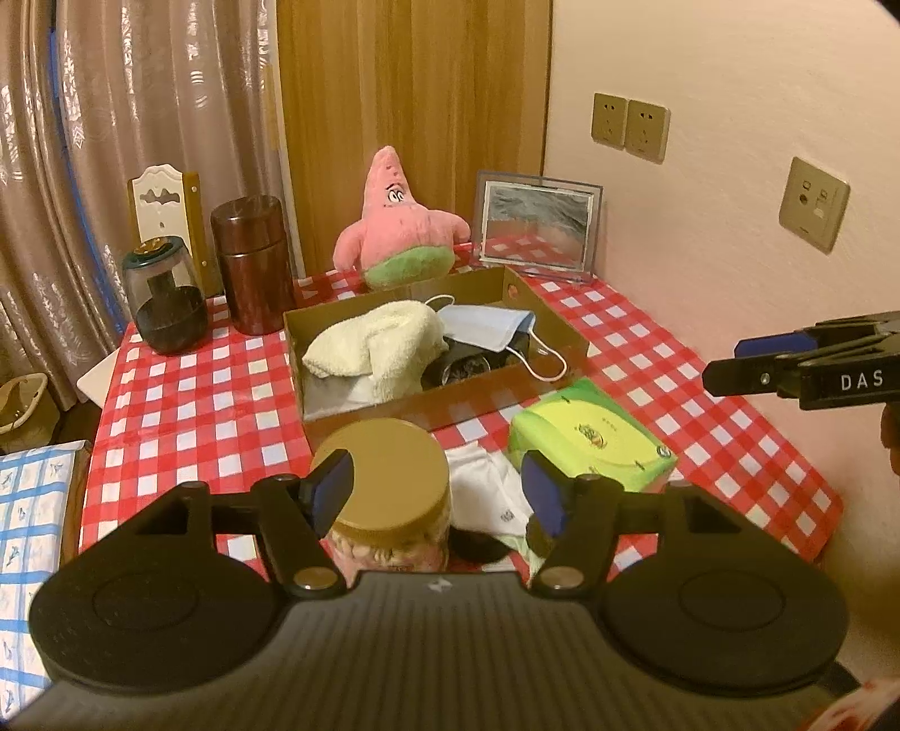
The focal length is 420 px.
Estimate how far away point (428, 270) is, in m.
0.64
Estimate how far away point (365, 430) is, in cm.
29.0
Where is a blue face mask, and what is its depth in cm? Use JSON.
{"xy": [482, 326], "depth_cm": 50.0}
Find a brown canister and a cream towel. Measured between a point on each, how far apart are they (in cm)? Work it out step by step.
Brown canister: pixel (248, 226), depth ~ 51.3 cm
Cream towel: pixel (388, 343), depth ~ 43.7 cm
Offset in the image plane ~ 26.5 cm
Depth offset = 51.3 - 43.7 = 7.6 cm
Total distance = sqrt(offset in the image plane**2 + depth offset**2) = sqrt(26.5**2 + 7.6**2) = 27.6 cm
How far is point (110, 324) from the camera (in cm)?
131.9
